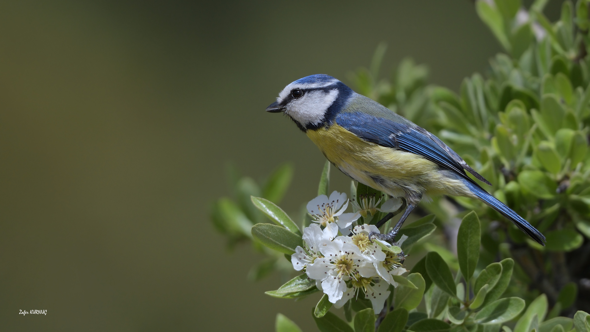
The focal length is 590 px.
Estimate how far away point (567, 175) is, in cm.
24.2
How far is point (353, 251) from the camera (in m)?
0.191
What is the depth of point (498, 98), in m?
0.278
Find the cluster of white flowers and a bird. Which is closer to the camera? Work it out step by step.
Cluster of white flowers: at (346, 254), depth ≈ 19.3 cm
Bird: at (384, 149), depth ≈ 24.7 cm
Depths: 19.3 < 24.7
Answer: cluster of white flowers
